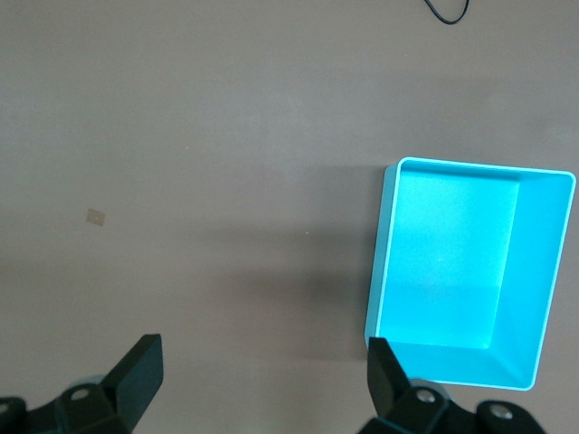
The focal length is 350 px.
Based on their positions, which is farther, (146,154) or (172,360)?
(172,360)

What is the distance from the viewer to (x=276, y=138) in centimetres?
56.1

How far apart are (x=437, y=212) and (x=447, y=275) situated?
110mm

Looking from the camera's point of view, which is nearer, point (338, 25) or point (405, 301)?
point (338, 25)

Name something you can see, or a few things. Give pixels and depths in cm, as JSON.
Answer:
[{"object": "bin", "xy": [452, 262], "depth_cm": 58.4}]

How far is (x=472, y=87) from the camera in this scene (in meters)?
0.547

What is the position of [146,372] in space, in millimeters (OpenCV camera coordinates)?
(-56, 59, 133)

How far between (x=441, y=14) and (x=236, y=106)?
346 mm

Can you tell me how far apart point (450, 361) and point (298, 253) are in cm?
30.0

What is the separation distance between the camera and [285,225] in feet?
1.901

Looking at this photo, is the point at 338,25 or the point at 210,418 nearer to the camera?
the point at 338,25

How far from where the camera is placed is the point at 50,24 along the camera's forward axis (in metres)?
0.541

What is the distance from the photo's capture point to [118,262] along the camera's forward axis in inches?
23.25

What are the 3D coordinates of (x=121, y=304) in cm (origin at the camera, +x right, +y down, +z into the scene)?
(-29.3, 14.8, 60.0)

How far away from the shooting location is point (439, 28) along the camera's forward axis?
537 mm

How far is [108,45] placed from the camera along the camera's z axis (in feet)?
1.786

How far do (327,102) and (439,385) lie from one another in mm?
489

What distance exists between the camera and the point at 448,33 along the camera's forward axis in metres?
0.537
